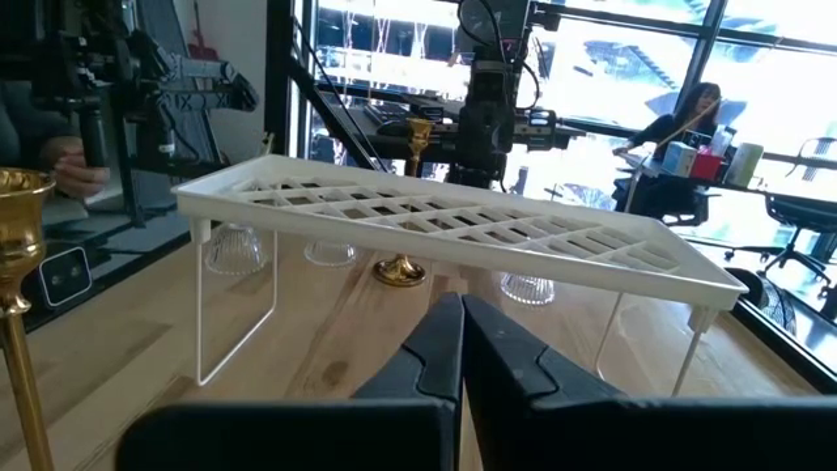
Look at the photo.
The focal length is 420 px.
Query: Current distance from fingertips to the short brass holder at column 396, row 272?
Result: 16.3 inches
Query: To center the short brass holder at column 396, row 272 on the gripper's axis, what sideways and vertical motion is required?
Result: 1.9 inches left, 6.7 inches down
